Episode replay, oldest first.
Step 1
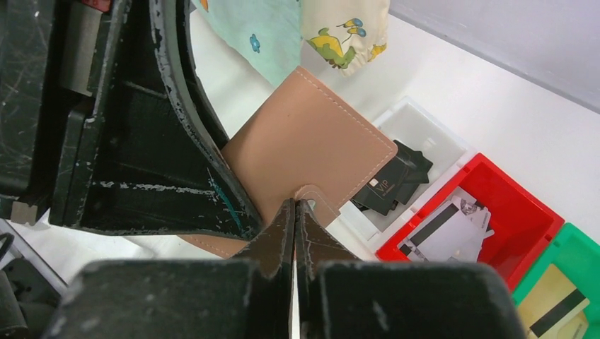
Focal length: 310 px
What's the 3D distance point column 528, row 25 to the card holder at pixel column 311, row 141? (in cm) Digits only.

57.3

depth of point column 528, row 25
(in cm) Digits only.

50.7

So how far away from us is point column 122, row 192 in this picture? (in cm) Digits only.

12.2

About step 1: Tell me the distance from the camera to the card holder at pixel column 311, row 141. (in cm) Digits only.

14.3

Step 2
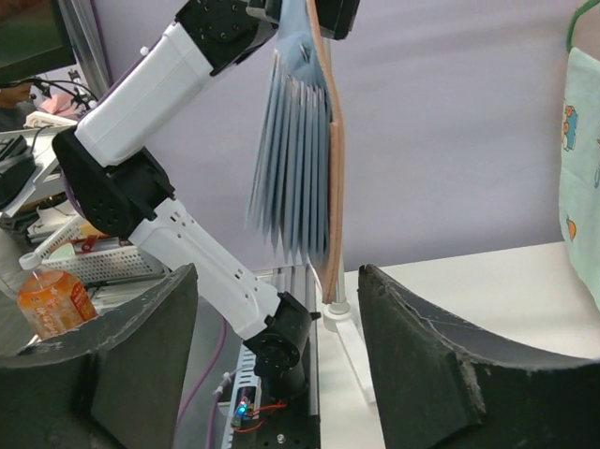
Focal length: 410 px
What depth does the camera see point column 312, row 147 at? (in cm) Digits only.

11.7

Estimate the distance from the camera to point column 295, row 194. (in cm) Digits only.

11.9

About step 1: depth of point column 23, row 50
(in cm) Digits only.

8.5

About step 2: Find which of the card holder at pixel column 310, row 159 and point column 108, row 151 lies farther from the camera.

point column 108, row 151

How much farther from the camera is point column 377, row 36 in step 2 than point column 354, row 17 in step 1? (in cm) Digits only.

31.8

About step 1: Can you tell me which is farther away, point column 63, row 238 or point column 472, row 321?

point column 63, row 238

